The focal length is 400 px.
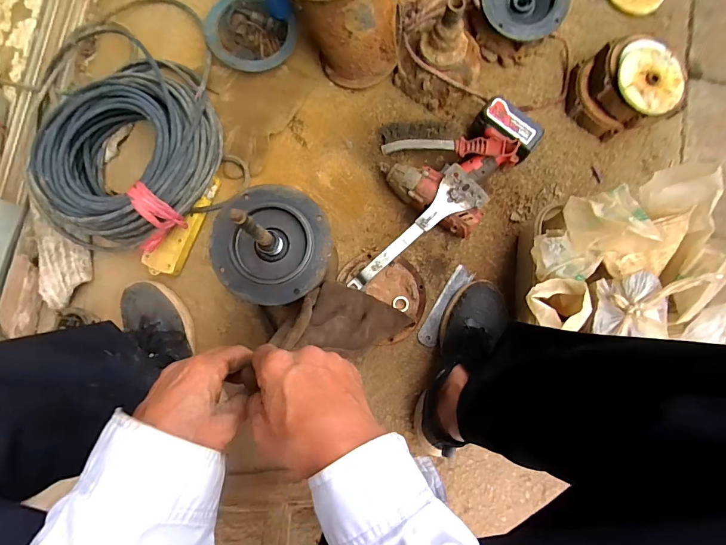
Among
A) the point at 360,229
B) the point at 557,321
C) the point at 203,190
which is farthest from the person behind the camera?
the point at 360,229

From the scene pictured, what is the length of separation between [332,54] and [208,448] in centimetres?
59.7

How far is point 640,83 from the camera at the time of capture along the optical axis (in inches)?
25.78

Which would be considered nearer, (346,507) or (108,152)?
(346,507)

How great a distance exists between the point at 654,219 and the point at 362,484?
0.536 meters

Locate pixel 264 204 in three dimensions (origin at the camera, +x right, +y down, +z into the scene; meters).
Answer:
(-0.123, -0.084, 0.493)

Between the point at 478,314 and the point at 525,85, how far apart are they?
0.451 metres

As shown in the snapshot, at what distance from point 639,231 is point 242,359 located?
1.585 ft

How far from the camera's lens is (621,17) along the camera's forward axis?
772mm

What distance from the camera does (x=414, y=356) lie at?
668mm

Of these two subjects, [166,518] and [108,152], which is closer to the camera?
[166,518]

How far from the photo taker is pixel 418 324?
677 mm

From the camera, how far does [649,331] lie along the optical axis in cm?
52.7

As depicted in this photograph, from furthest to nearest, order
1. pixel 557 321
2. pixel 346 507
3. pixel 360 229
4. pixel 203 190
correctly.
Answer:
pixel 360 229
pixel 203 190
pixel 557 321
pixel 346 507

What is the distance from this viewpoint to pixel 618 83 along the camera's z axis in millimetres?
653

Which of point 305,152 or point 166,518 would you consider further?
point 305,152

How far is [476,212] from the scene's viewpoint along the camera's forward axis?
0.643 meters

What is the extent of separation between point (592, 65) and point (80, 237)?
0.953 metres

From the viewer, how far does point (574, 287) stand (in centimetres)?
54.5

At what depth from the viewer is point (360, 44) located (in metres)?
0.620

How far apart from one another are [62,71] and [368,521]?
0.943m

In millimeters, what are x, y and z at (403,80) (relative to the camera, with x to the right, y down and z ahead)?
(72, -344, 709)

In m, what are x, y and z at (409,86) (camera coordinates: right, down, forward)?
(0.083, -0.333, 0.708)
